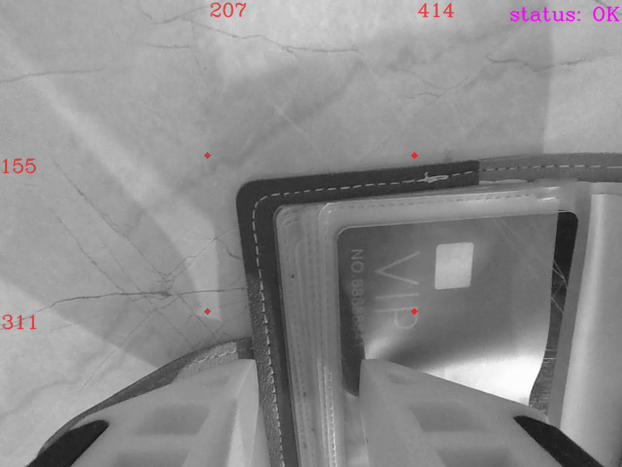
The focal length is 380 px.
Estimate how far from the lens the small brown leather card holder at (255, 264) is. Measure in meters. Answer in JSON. {"result_m": 0.091}
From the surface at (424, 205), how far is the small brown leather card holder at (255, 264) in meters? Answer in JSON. {"result_m": 0.041}
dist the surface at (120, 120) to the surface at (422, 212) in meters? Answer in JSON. {"result_m": 0.068}
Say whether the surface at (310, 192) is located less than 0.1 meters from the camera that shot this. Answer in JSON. {"result": true}
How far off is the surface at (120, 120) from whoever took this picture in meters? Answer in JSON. {"result_m": 0.081}
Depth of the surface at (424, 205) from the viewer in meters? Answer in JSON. {"result_m": 0.085}
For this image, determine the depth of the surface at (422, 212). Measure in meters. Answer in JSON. {"result_m": 0.086}
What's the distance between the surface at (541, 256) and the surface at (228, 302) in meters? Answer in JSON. {"result_m": 0.077}
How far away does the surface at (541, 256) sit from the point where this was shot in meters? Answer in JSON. {"result_m": 0.091}
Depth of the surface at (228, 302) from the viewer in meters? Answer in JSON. {"result_m": 0.096}
